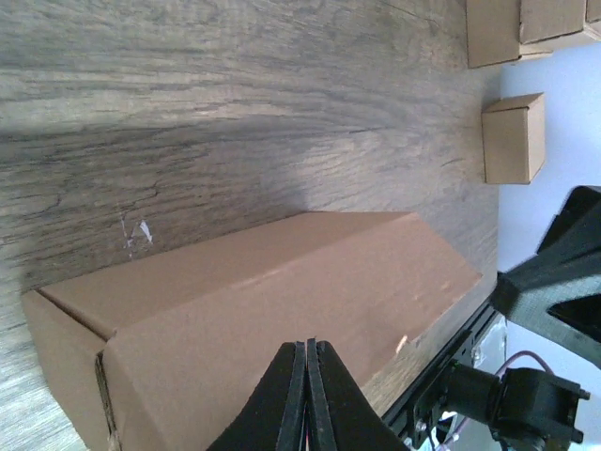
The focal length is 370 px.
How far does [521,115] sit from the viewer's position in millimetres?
504

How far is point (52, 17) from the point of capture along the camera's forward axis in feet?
0.504

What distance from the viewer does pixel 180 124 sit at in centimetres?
20.0

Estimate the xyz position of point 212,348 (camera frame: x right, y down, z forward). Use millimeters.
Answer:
(-28, 37, 113)

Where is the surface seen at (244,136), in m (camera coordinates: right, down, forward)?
(-0.038, -0.058, 0.232)

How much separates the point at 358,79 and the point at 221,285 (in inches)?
9.59

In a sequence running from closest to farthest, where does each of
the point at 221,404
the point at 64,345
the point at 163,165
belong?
1. the point at 221,404
2. the point at 64,345
3. the point at 163,165

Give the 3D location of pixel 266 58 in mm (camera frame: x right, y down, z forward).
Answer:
(-25, -111, 239)

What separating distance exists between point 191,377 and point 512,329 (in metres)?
0.803

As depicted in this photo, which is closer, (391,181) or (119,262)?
(119,262)

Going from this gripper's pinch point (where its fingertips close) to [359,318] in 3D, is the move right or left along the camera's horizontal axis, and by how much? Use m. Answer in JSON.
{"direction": "right", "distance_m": 0.020}

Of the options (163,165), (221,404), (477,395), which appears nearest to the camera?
(221,404)

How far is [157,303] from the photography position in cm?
12.7

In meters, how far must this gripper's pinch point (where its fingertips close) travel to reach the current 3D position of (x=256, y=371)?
0.024

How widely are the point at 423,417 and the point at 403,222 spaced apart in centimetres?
35.4

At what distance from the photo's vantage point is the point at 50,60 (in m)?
0.154

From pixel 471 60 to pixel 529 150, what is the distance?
0.499 feet

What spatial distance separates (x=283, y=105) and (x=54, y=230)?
0.158 metres

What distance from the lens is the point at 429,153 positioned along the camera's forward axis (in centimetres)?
42.5

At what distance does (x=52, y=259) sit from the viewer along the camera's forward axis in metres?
0.161

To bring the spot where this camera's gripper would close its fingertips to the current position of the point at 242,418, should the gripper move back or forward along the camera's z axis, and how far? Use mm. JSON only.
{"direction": "back", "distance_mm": 37}

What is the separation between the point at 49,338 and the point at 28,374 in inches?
1.46

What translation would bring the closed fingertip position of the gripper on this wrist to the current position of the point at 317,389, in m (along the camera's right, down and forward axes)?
(0.002, -0.004, -0.026)

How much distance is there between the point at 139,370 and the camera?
10.0 cm

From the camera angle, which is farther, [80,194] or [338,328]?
[80,194]

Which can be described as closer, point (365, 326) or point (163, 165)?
point (365, 326)

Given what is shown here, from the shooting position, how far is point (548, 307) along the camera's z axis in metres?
0.144
